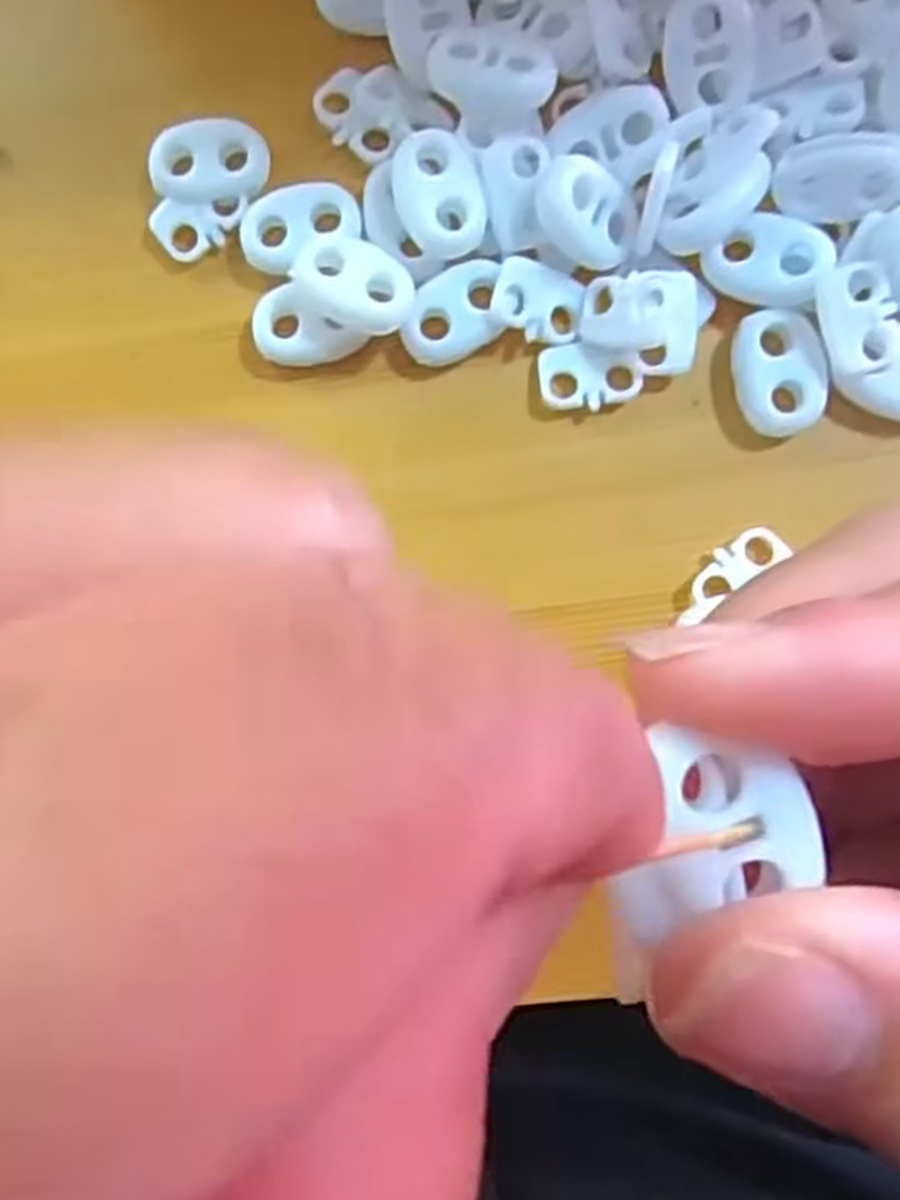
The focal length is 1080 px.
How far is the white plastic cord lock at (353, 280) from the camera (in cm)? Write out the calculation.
Edge pixels: (300, 252), (409, 314)
Actual span: about 2.2 cm
Span in the image = sqrt((409 - 300)^2 + (314 - 252)^2) = 125 px
Depth = focal length * actual span / span in the image = 1080 * 2.2 / 125 = 19.0 cm
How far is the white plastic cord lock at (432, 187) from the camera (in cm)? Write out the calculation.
Edge pixels: (440, 129), (441, 262)
Actual span: about 2.3 cm
Span in the image = sqrt((441 - 440)^2 + (262 - 129)^2) = 133 px
Depth = focal length * actual span / span in the image = 1080 * 2.3 / 133 = 18.7 cm
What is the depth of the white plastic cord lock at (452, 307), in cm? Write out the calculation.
Edge pixels: (453, 265), (453, 365)
Actual span: about 1.8 cm
Span in the image = 365 - 265 = 100 px
Depth = focal length * actual span / span in the image = 1080 * 1.8 / 100 = 19.4 cm
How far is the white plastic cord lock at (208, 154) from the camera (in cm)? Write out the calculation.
Edge pixels: (147, 160), (270, 160)
Actual span: about 2.3 cm
Span in the image = 270 - 147 = 123 px
Depth = focal length * actual span / span in the image = 1080 * 2.3 / 123 = 20.2 cm
